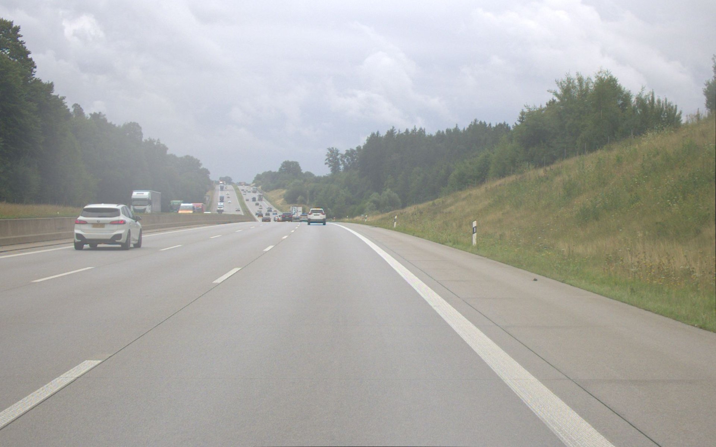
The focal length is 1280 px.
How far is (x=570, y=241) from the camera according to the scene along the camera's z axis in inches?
1905

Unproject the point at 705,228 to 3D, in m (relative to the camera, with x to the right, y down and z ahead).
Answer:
(9.76, 0.27, 35.63)

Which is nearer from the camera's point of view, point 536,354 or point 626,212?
point 536,354

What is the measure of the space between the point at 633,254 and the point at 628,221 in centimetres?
783

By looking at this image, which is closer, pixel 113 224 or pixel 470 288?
pixel 470 288

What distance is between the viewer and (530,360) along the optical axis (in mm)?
12607

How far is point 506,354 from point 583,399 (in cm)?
312

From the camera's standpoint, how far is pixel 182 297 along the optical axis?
20.5m

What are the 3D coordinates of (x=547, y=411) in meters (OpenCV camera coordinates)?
(1.43, 1.43, 9.57)

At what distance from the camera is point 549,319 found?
17.1 meters

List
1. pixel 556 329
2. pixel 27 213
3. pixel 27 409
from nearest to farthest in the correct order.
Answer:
pixel 27 409 < pixel 556 329 < pixel 27 213

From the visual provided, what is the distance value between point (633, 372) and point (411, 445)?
4.24 metres

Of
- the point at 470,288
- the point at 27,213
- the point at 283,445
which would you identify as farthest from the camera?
the point at 27,213

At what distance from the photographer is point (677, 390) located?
1059 centimetres

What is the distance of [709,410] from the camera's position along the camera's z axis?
956 cm

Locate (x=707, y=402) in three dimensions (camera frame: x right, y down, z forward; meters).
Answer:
(2.76, 1.43, 10.01)

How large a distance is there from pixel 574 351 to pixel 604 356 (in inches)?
23.1

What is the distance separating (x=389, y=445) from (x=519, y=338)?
6680mm

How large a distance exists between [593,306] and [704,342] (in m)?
4.99

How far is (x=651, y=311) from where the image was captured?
18.4m

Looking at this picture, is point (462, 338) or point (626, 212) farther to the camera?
point (626, 212)

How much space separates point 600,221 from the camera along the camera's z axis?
50.7 m

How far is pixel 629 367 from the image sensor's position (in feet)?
40.1
